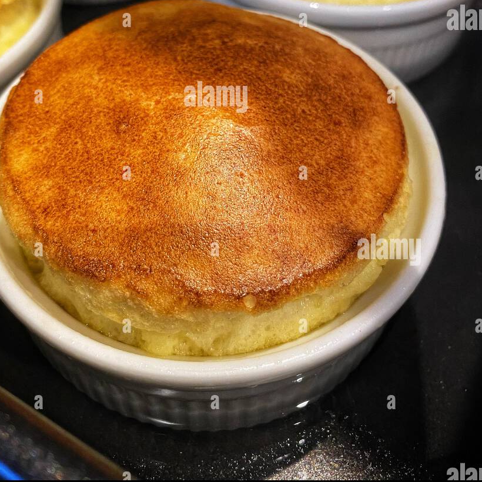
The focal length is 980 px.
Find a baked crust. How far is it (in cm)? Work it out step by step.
Position in the image: (200, 159)
Endpoints: (0, 156), (406, 166)
Size in the image = √((406 - 0)² + (166 - 156)²) = 406 px
Actual size ≈ 7.6 cm
Depth = focal length · actual size / size in the image = 980 · 7.6 / 406 = 18.3 cm
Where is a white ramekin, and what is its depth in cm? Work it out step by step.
Position in the image: (224, 375)
Endpoints: (24, 322), (410, 293)
Size in the image = √((410 - 24)² + (322 - 293)²) = 387 px
Actual size ≈ 7.1 cm
Depth = focal length · actual size / size in the image = 980 · 7.1 / 387 = 18.0 cm
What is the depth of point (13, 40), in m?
0.234
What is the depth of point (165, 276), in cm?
17.0
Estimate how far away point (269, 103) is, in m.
0.191
